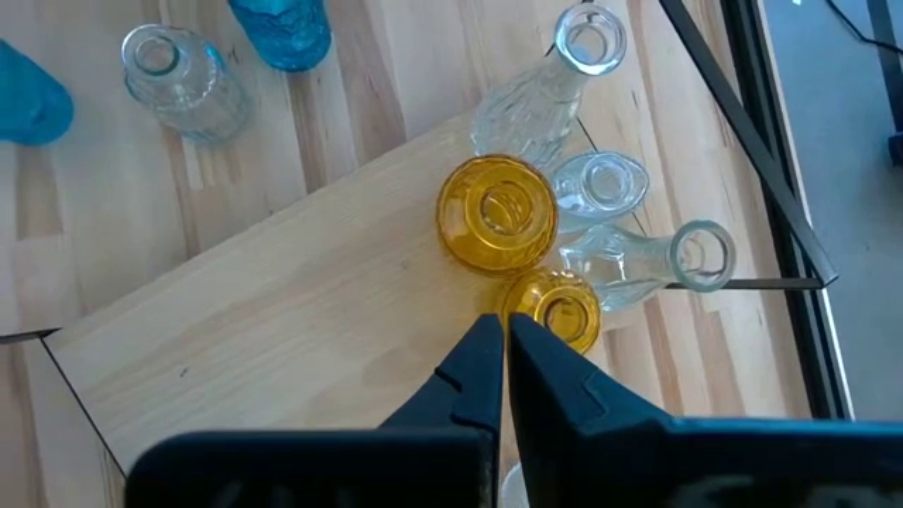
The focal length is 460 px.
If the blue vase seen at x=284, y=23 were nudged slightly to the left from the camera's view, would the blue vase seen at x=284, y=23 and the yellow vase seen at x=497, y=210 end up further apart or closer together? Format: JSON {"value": "further apart"}
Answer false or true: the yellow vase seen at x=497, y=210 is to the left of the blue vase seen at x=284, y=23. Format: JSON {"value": "false"}
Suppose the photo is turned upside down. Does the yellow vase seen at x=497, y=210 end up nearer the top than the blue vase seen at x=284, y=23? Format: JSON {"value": "yes"}
